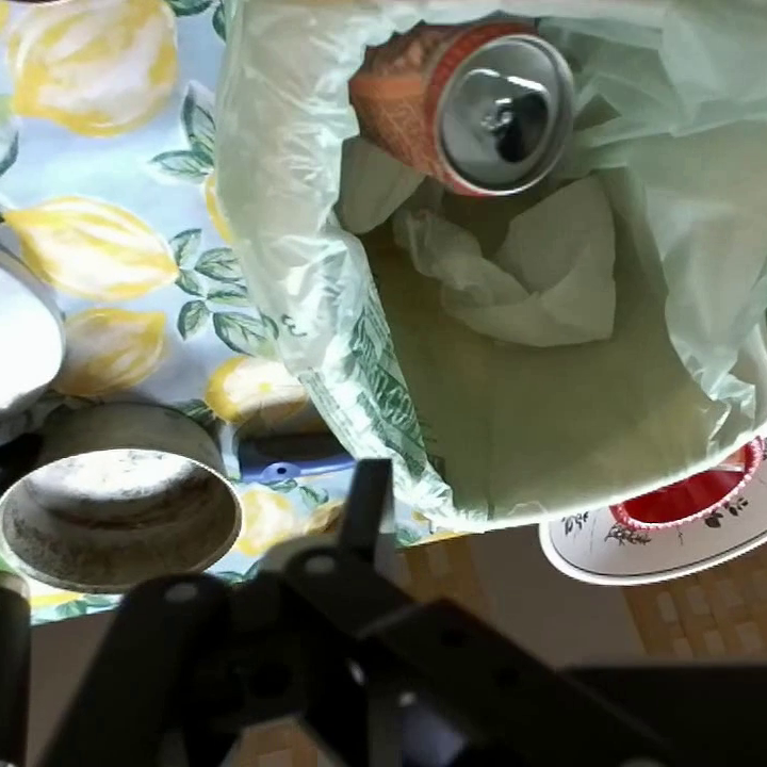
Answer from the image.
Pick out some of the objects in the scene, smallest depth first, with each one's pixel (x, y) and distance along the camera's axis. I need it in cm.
1. crumpled white tissue: [550, 282]; 41.7 cm
2. blue-handled utensil: [277, 458]; 60.1 cm
3. red bowl: [691, 499]; 75.1 cm

